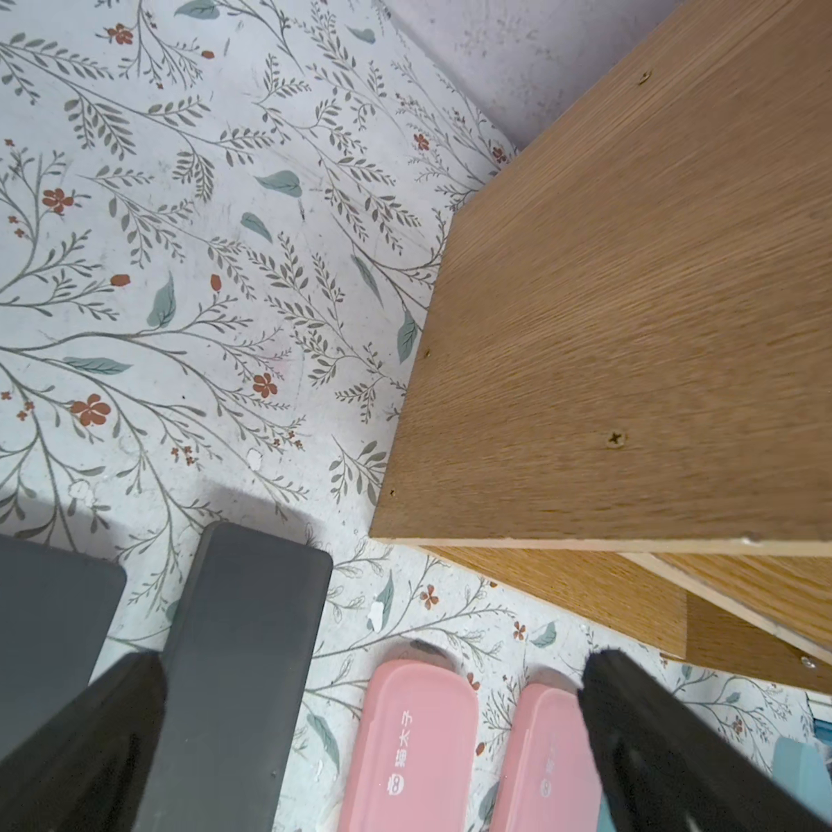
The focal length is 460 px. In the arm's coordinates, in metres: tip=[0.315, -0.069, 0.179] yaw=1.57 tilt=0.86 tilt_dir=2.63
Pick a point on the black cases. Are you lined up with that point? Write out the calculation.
Black cases: at (242, 647)
Going straight down, the gripper lands at: (230, 600)
Gap right in the image ≈ 0.007 m
Gap up in the image ≈ -0.020 m
Image right, in the arm's axes = (cos(yaw), sin(yaw)) = (cos(1.57), sin(1.57)) = (0.001, 1.000)
Image up, in the arm's axes = (-sin(yaw), cos(yaw)) = (-1.000, 0.001)
Move = gap right × image right + gap up × image up = 0.007 × (0.001, 1.000) + (-0.020) × (-1.000, 0.001) = (0.020, 0.007) m
Target = tip + move = (0.315, -0.069) + (0.020, 0.007) = (0.335, -0.062) m
Length of the move = √(0.020² + 0.007²) = 0.021 m
Lined up (within 0.02 m)? 0.021 ≥ 0.02, so no
